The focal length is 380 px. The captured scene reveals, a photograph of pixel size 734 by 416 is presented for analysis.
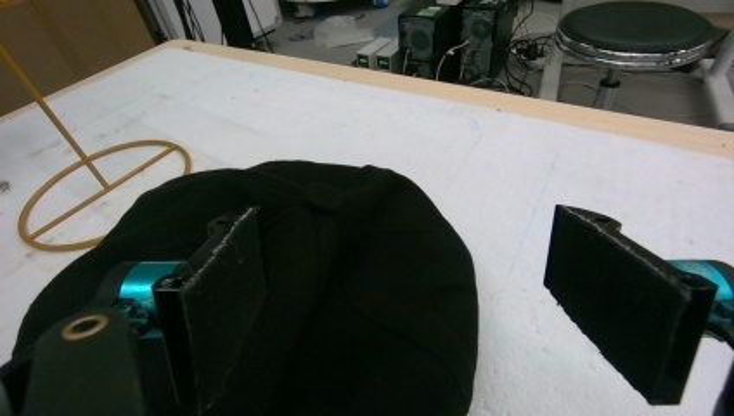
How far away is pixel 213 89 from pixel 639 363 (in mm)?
550

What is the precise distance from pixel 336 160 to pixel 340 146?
2.4 centimetres

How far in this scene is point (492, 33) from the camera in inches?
60.78

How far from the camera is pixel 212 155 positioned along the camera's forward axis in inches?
15.67

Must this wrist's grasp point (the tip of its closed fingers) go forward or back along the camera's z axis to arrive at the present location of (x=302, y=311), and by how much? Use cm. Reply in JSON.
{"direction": "forward", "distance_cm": 4.2}

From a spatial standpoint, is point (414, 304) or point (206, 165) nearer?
point (414, 304)

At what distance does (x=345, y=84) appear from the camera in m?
0.48

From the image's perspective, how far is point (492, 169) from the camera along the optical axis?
0.33 meters

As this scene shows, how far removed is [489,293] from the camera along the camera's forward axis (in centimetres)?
24.4

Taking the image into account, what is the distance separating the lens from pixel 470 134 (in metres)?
0.37

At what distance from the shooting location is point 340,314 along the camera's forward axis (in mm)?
180

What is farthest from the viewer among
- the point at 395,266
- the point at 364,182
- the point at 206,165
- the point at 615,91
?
the point at 615,91

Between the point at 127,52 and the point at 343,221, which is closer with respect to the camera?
the point at 343,221

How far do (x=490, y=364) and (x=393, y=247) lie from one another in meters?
0.09

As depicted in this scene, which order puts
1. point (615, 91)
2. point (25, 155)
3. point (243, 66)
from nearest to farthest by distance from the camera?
1. point (25, 155)
2. point (243, 66)
3. point (615, 91)

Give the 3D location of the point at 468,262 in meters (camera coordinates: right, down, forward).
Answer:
(0.060, 0.032, 0.223)

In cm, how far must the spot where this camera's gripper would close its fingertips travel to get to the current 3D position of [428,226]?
11.9

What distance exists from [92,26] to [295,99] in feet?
5.58

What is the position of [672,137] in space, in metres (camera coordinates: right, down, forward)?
(0.279, -0.064, 0.340)

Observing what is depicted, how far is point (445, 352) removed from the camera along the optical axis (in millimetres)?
177

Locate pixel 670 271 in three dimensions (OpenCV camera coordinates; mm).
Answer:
(55, 12, 68)

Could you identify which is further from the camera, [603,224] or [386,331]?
[386,331]

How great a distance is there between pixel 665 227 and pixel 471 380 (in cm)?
19.5

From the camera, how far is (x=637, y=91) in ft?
5.16

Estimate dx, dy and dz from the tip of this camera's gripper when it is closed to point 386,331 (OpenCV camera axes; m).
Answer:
(0.001, 0.052, 0.067)

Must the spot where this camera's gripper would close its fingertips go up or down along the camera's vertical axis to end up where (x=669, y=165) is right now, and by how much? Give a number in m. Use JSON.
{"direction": "up", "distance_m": 0.042}

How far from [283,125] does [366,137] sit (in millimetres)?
103
